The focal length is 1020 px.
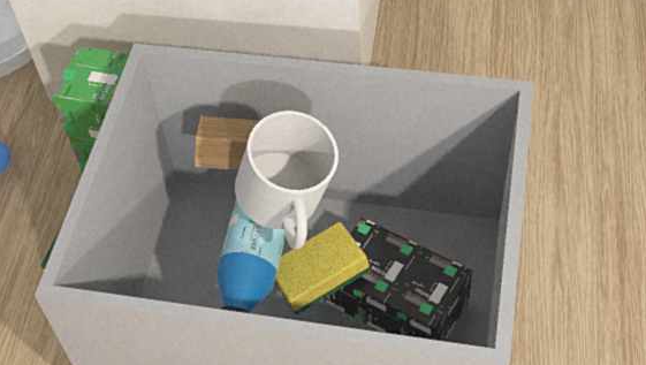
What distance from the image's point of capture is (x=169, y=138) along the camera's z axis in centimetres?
114.1

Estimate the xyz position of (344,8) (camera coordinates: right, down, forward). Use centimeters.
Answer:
(2.3, -18.6, 109.9)

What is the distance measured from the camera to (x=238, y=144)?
39.95 inches

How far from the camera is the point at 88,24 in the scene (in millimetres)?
1171

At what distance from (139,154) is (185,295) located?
0.165 metres

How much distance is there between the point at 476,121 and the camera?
1024 millimetres

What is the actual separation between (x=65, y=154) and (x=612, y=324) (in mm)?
663

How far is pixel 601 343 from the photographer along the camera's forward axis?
1.058m

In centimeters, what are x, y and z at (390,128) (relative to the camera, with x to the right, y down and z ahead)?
(7.0, -5.6, 105.7)

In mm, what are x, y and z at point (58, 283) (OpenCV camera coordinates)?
(-231, 88, 884)

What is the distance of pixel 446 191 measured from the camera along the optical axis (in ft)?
3.697

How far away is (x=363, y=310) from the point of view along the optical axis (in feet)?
3.477

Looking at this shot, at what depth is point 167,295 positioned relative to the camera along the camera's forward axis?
111.3cm

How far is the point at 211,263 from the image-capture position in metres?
1.135
